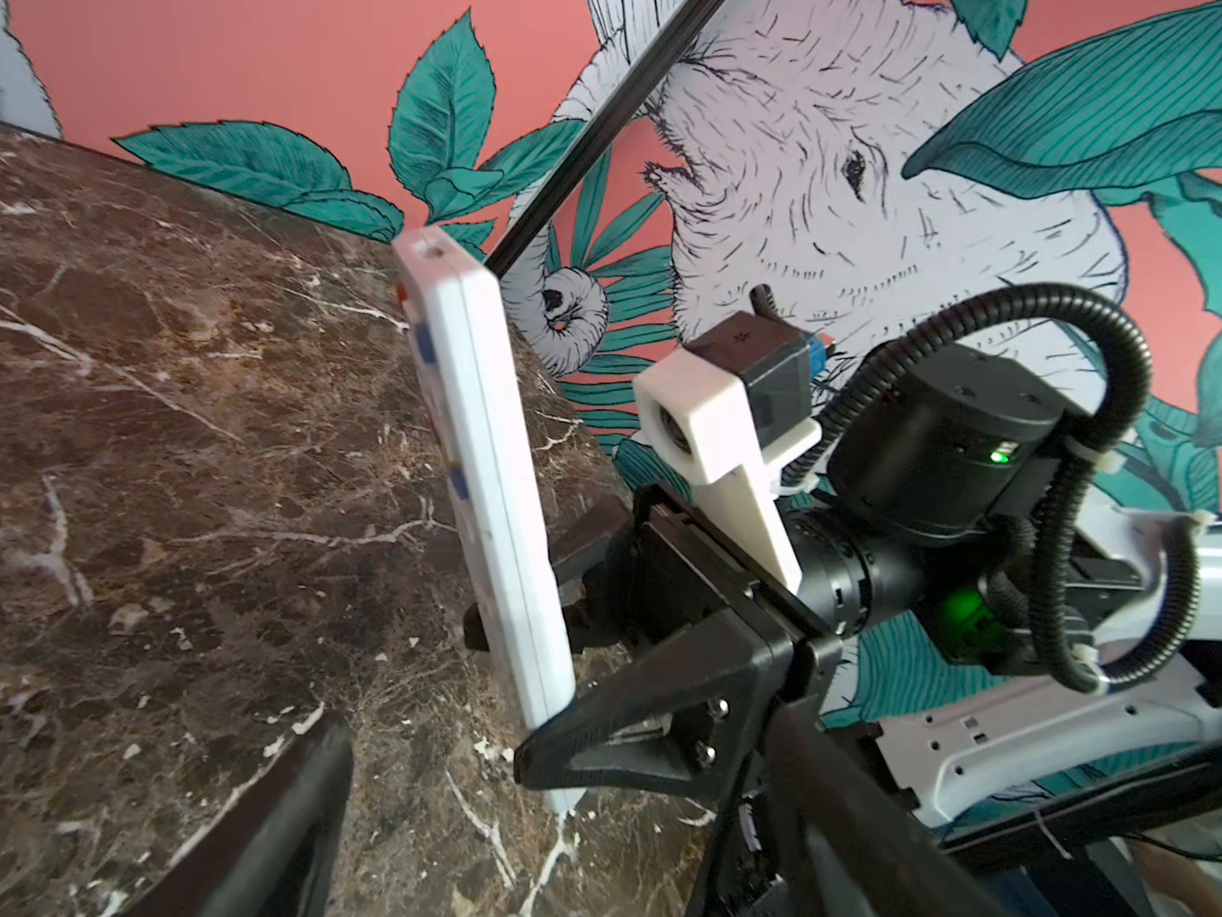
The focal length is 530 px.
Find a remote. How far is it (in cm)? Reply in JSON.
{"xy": [493, 502], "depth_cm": 12.0}
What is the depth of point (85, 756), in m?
0.22
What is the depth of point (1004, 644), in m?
0.22
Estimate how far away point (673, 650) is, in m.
0.17
